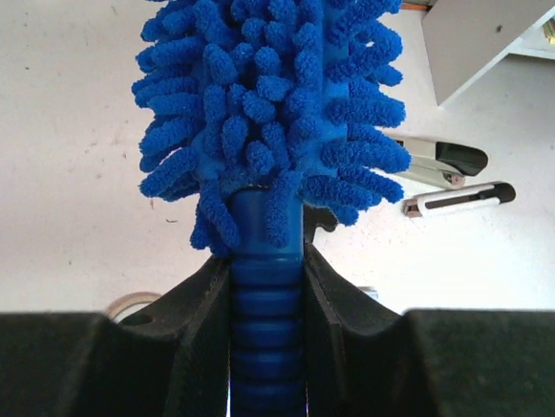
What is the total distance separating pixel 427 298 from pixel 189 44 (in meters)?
0.409

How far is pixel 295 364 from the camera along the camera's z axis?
0.373ft

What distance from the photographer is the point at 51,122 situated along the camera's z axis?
0.400m

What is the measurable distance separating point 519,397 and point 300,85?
93 mm

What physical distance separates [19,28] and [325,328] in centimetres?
51.9

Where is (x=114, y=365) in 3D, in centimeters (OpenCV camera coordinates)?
(-1.7, 1.6, 3.9)

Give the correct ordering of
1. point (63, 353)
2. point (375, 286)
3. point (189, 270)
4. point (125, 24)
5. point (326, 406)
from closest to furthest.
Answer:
point (63, 353), point (326, 406), point (189, 270), point (375, 286), point (125, 24)

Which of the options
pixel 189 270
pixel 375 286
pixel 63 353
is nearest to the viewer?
pixel 63 353

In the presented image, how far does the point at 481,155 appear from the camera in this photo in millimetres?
440

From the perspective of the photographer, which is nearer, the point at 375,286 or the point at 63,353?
the point at 63,353

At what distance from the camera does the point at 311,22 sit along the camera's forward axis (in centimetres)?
10.9

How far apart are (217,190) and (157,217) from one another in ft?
0.986

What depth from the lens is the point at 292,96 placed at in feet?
0.346

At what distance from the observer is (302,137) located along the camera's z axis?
0.345 feet

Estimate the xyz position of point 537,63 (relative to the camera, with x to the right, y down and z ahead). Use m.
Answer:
(0.417, -0.232, 0.599)

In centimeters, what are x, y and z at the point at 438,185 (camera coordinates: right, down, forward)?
(20.6, -3.0, 48.0)

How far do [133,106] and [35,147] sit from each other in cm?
11.1

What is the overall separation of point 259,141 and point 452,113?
50.0cm

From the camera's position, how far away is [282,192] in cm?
11.0

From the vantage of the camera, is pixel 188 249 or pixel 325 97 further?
pixel 188 249

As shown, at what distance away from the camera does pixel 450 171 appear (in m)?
0.456

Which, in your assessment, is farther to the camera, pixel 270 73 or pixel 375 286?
pixel 375 286

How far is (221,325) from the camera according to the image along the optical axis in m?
0.095
